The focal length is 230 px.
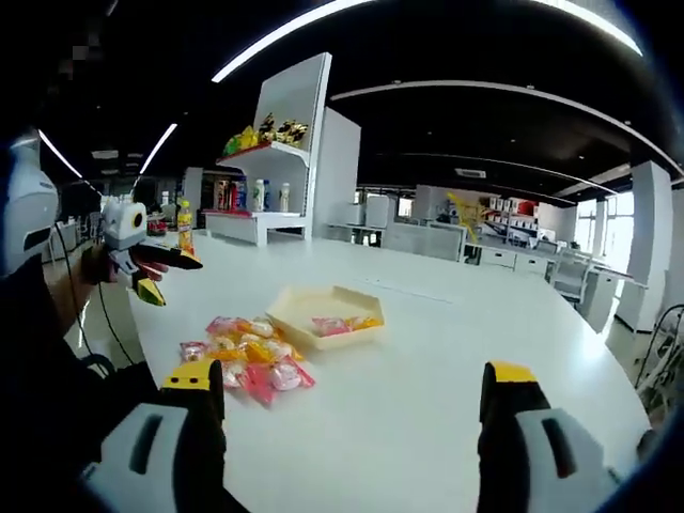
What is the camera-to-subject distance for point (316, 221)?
2.97 m

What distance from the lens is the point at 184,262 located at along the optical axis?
312 mm

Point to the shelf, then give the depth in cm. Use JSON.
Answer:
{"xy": [265, 160], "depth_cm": 124.7}

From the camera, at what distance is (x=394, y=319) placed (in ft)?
1.43

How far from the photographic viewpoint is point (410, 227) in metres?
1.26

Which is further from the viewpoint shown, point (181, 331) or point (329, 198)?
point (329, 198)

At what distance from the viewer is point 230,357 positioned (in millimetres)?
238

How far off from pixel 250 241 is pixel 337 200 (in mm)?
2367

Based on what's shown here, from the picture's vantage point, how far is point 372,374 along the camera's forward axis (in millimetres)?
268

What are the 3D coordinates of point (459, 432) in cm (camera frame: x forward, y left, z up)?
(16.3, -11.3, -18.6)

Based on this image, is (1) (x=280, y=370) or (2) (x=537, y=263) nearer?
(1) (x=280, y=370)

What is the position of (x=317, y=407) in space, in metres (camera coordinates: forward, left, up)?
(0.203, 0.037, -0.164)

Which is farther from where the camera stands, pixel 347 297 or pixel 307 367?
pixel 347 297

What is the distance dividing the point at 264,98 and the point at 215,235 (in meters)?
1.16

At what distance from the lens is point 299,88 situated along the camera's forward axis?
3.918 feet

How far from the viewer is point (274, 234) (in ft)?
4.95

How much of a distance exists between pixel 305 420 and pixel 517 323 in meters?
0.49

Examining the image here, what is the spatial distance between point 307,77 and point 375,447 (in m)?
1.75

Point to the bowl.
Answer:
(324, 314)
